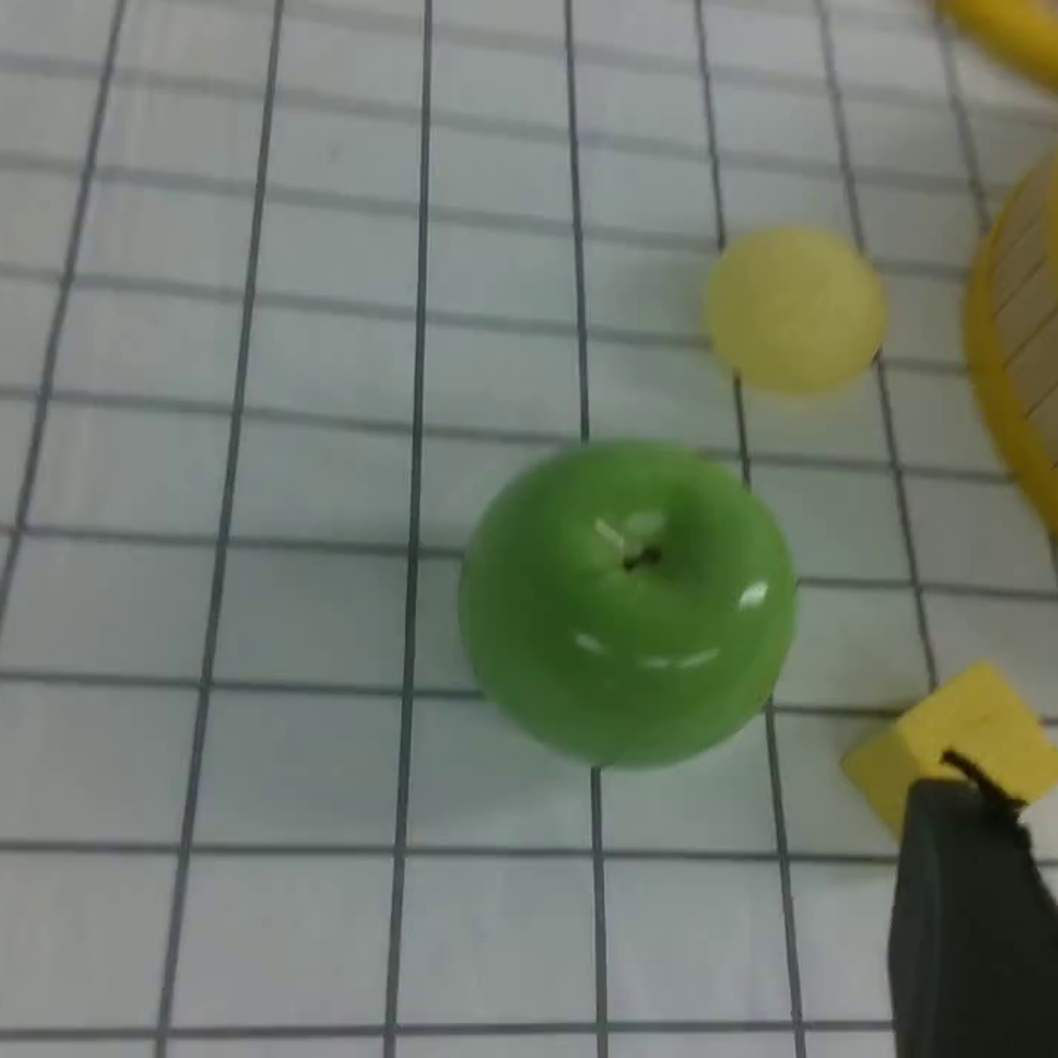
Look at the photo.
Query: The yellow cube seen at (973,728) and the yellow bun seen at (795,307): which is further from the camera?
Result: It's the yellow bun.
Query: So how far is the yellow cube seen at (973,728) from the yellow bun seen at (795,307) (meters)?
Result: Close to 0.130 meters.
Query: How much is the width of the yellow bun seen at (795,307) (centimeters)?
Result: Looks like 5.3 centimeters.
